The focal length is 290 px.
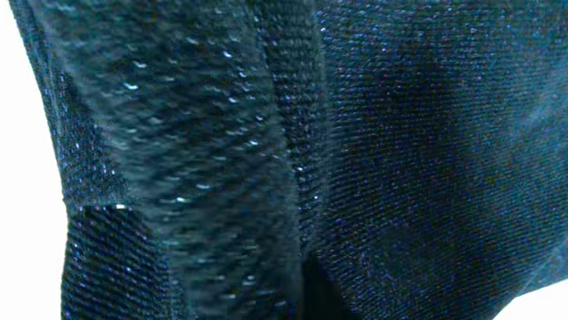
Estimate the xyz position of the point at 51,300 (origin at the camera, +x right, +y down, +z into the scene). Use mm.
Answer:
(-116, 69, 141)

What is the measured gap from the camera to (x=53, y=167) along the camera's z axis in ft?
0.39

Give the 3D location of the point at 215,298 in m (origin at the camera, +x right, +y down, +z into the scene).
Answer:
(-0.014, 0.028, 0.059)

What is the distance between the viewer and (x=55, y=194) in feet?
0.40

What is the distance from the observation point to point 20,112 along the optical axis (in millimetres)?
107

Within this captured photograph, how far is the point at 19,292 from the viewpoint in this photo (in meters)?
0.13

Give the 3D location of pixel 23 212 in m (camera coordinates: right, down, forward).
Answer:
(-0.111, 0.022, 0.121)

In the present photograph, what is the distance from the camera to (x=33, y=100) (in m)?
0.11

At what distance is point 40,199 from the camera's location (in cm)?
12.1

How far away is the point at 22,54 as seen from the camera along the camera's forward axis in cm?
10.0

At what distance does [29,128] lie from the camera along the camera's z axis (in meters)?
0.11

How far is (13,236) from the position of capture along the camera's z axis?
12.4 centimetres
